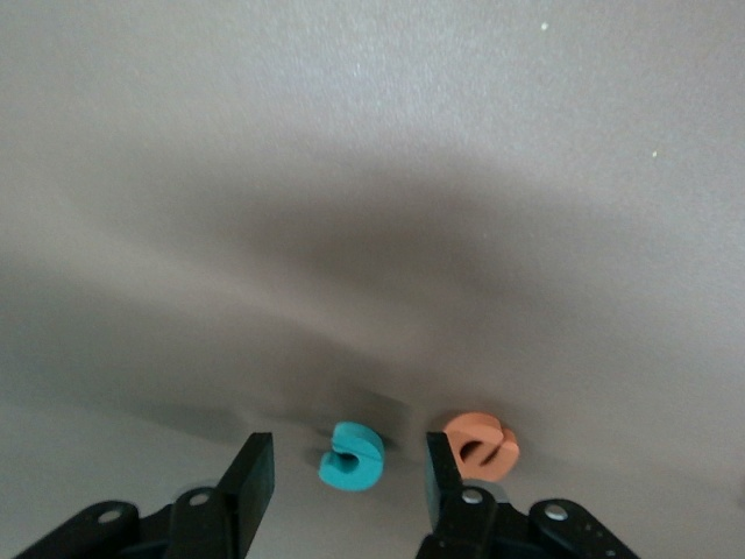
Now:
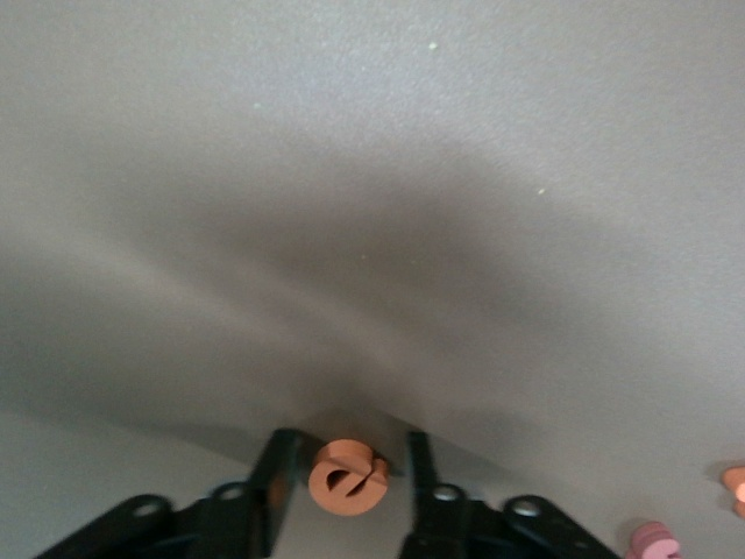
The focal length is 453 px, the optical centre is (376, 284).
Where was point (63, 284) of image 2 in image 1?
[204, 290]
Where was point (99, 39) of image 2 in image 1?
[232, 59]
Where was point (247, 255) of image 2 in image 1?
[374, 245]
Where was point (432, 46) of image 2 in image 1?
[543, 26]
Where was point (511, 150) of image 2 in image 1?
[624, 117]
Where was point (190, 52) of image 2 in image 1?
[315, 61]
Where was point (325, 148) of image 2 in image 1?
[445, 135]
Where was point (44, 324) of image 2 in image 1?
[188, 328]
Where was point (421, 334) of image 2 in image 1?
[543, 304]
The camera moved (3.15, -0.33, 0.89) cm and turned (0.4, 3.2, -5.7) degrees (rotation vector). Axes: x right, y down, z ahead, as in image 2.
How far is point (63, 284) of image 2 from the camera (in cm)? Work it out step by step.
In image 1: (204, 290)
Lens distortion: small
Corrected for the turn = (204, 290) rotated by (-0.4, -3.2, 5.7) degrees = (175, 275)
Disparity in x = 175 - 63 = 112 px
Pixels from centre = 175 - 376 = -201 px
Depth = (focal length × move right - pixels from centre × move ahead) / disparity = (453 × 3.15 - (-201) × 0.89) / 112 = (1426.95 - (-178.89)) / 112 = 1605.84 / 112 = 14.3 cm
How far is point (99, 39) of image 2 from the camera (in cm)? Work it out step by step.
In image 1: (232, 59)
Lens distortion: small
Corrected for the turn = (232, 59) rotated by (-0.4, -3.2, 5.7) degrees = (228, 44)
Disparity in x = 228 - 99 = 129 px
Pixels from centre = 228 - 376 = -148 px
Depth = (focal length × move right - pixels from centre × move ahead) / disparity = (453 × 3.15 - (-148) × 0.89) / 129 = (1426.95 - (-131.72)) / 129 = 1558.67 / 129 = 12.1 cm
